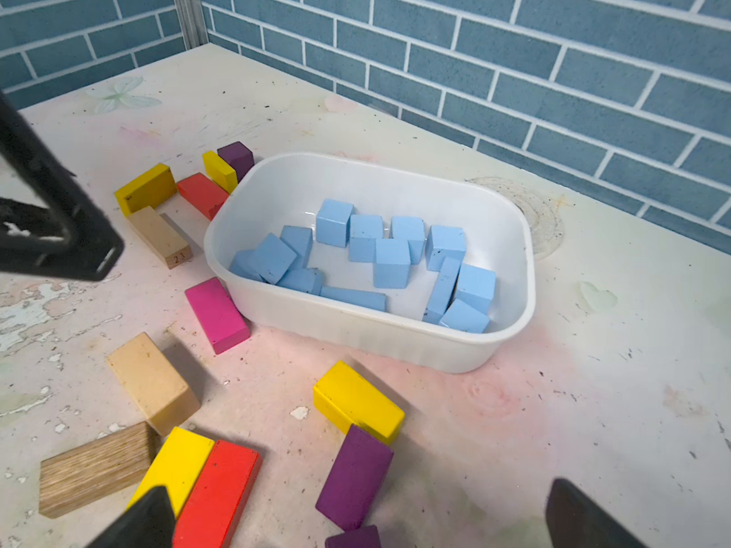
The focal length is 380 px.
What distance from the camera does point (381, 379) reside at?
0.29 meters

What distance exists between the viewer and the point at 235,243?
320 millimetres

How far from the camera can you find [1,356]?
0.27 metres

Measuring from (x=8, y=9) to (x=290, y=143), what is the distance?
409 mm

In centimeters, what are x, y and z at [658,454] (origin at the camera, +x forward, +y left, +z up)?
(27.6, -21.0, -12.1)

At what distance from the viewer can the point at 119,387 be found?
0.879ft

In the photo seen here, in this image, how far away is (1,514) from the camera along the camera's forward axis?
212mm

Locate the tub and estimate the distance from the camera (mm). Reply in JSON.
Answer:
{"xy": [366, 336], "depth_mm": 278}

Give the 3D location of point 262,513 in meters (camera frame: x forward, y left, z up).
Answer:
(0.226, 0.063, -0.137)

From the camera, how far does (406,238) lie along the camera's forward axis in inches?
13.85

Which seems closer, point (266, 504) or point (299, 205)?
point (266, 504)

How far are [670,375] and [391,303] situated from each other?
9.27 inches

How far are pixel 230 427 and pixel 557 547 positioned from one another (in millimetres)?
223

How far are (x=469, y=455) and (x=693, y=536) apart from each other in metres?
0.14

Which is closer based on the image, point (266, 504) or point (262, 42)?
point (266, 504)

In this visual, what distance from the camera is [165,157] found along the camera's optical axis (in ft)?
1.50

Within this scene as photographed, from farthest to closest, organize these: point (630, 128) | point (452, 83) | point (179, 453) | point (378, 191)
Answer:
point (452, 83) > point (630, 128) > point (378, 191) > point (179, 453)

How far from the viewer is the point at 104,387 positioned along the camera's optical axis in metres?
0.27
